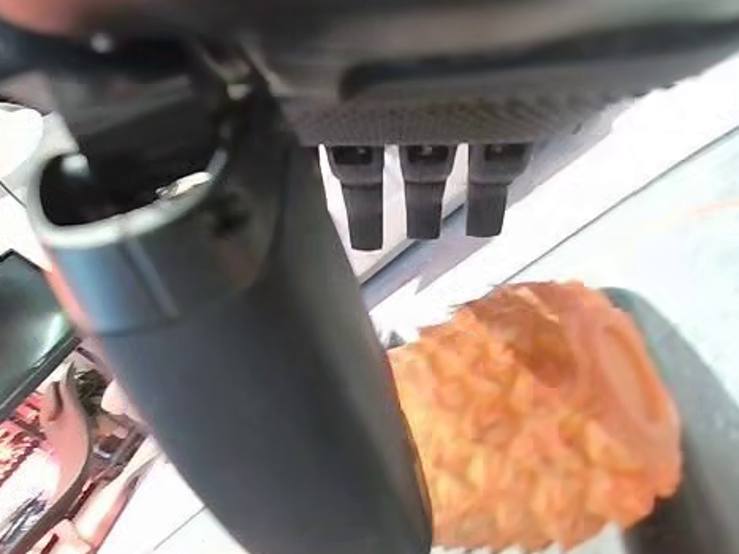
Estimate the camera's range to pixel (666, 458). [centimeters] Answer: ~13.1 centimeters
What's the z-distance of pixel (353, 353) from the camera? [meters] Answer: ~0.066 meters
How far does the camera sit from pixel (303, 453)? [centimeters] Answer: ~6.4 centimeters
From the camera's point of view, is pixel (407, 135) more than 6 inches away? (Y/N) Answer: N
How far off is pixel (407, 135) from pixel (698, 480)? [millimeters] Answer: ~132 millimeters
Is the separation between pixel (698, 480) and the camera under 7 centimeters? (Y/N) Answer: N
